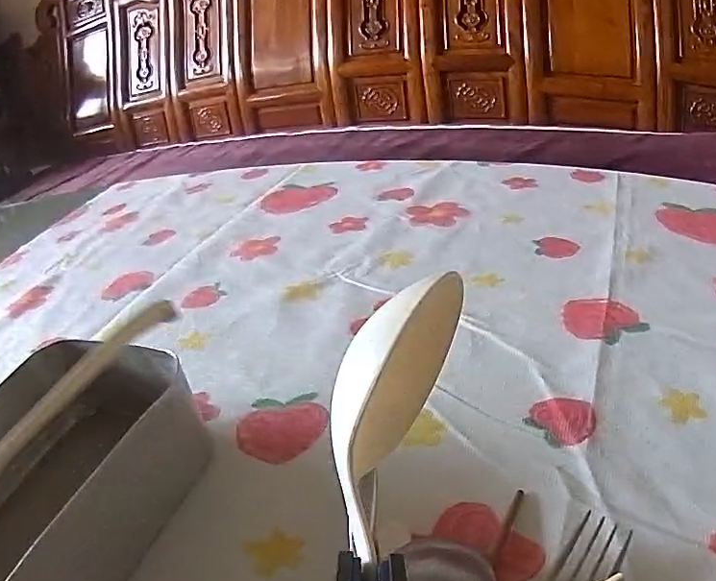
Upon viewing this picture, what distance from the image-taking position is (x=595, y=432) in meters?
0.259

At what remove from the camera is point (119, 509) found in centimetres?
22.2

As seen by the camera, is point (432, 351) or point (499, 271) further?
point (499, 271)

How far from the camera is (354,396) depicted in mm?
139

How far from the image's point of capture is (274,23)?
4.450ft

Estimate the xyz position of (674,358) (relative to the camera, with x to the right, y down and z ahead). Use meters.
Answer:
(0.177, 0.031, 0.298)

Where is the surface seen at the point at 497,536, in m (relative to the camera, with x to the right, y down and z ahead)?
(0.057, 0.097, 0.219)

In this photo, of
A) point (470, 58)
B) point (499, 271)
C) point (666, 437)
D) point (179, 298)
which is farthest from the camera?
point (470, 58)

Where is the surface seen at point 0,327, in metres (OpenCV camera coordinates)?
(-0.339, 0.018, 0.492)

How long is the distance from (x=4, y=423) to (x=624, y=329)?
363 mm

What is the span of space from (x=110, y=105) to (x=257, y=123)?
0.556 meters

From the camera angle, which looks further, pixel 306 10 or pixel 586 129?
pixel 306 10

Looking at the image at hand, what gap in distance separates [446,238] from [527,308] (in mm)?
120

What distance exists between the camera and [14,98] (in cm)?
180.4

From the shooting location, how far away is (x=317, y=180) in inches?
25.38

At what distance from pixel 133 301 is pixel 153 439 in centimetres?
25.0

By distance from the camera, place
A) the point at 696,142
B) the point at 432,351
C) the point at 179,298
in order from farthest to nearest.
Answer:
1. the point at 696,142
2. the point at 179,298
3. the point at 432,351

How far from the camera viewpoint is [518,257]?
42.0 centimetres

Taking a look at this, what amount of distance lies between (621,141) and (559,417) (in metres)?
0.880

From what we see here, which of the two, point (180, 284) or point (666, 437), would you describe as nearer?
point (666, 437)

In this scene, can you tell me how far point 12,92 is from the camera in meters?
1.803

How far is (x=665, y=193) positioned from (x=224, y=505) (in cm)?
47.3

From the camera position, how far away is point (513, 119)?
118.8cm
